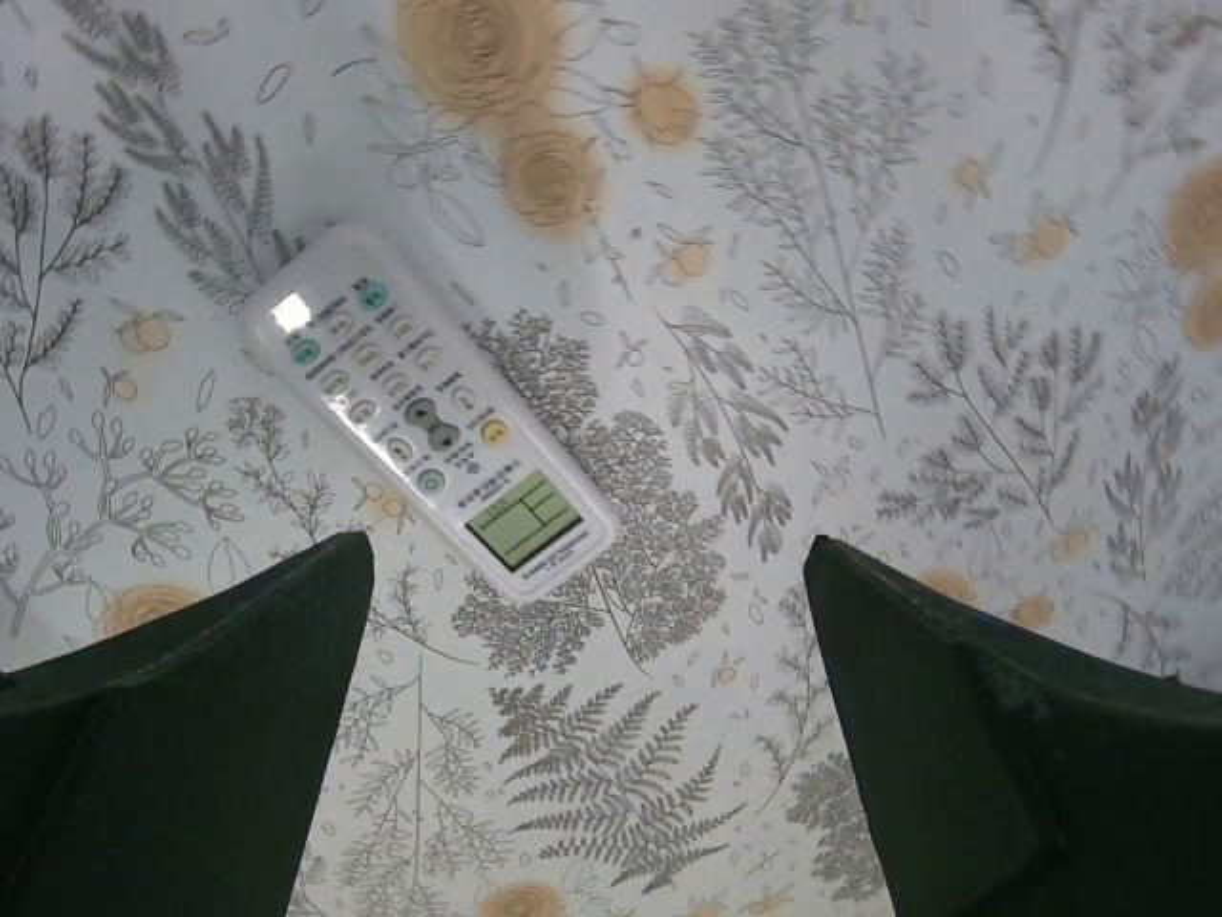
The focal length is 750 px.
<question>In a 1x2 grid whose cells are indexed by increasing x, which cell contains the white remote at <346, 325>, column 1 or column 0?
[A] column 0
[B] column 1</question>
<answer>A</answer>
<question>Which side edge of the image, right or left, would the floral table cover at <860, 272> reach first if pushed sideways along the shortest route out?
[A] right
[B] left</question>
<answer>A</answer>
